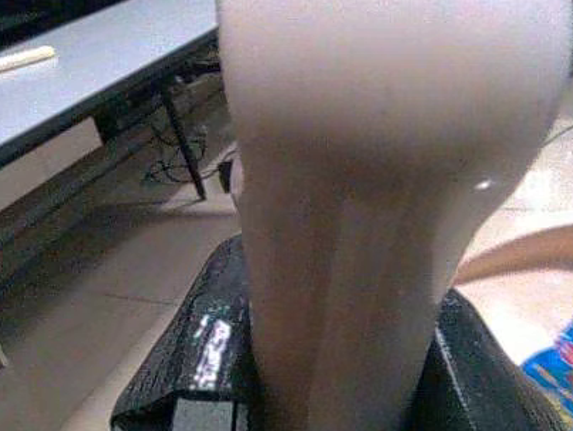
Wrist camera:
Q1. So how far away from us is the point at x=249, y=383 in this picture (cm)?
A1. Approximately 6.3 centimeters.

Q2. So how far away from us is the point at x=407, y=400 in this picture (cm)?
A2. Approximately 6.5 centimeters.

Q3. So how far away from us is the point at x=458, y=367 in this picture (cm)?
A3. Approximately 6.1 centimeters.

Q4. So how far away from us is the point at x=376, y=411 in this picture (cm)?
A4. Approximately 6.3 centimeters.

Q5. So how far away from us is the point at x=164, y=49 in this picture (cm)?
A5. Approximately 84.4 centimeters.

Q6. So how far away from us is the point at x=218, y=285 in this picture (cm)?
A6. Approximately 7.0 centimeters.

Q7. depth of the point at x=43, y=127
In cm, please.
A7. Approximately 64.8 centimeters.

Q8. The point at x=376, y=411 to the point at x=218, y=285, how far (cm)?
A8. Around 2.3 centimeters.

